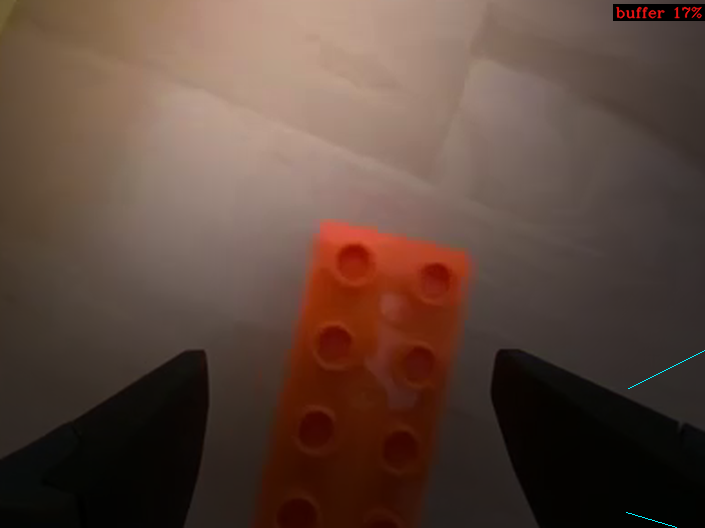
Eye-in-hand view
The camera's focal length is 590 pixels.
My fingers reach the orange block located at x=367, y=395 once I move 0.3 cm right, 0.2 cm down and 0.4 cm back.
